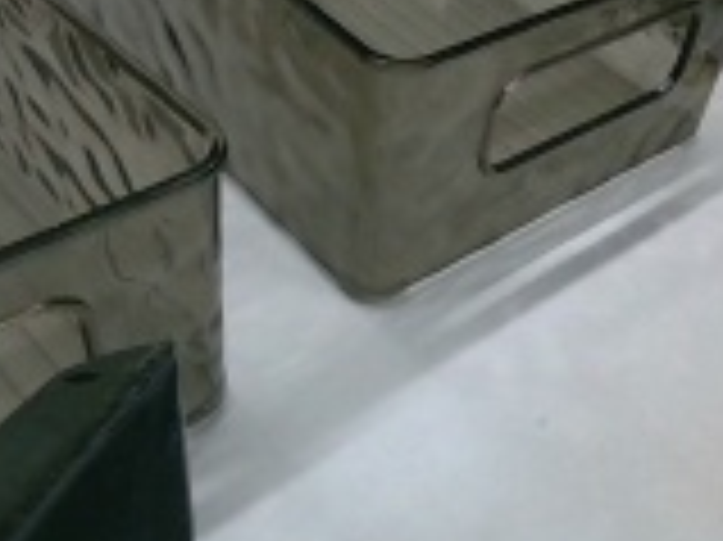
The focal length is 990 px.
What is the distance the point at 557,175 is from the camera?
0.286 meters

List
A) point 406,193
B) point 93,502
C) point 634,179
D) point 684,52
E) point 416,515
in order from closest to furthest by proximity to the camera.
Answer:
point 93,502, point 416,515, point 406,193, point 684,52, point 634,179

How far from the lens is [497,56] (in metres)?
0.230

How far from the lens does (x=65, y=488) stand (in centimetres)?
7.5

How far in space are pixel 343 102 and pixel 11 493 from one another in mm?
169

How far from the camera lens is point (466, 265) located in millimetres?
283

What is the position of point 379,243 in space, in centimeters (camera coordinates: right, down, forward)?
(0.5, -0.7, 25.4)

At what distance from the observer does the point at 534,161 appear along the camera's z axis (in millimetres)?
271

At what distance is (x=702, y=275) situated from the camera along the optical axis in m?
0.287

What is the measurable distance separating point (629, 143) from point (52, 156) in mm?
167

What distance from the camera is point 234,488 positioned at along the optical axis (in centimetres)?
22.7

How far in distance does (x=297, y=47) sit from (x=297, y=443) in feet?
0.306

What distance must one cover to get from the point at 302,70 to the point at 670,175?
14.2cm

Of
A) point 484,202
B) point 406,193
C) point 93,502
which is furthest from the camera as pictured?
point 484,202

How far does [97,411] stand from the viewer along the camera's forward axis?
3.34 inches

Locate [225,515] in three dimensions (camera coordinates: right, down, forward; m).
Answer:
(-0.030, 0.055, 0.221)

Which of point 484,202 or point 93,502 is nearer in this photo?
point 93,502

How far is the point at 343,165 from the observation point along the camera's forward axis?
245 mm

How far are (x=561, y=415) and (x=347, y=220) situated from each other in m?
0.074

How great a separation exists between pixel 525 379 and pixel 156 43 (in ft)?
0.486

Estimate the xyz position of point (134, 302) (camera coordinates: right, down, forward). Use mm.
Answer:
(-43, 6, 196)

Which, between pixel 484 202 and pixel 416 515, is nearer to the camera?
pixel 416 515
